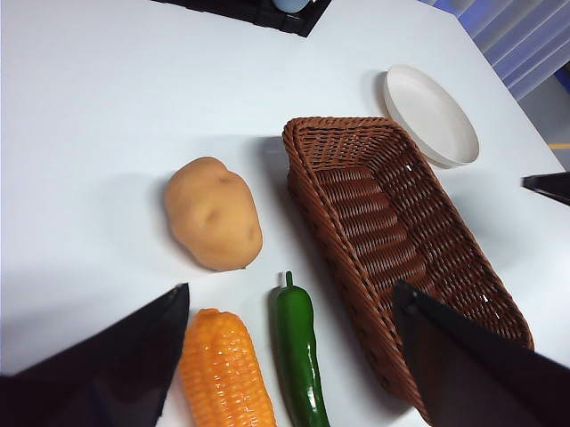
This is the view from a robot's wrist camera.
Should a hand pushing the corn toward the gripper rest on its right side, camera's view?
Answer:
no
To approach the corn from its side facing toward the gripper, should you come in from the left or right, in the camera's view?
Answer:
right
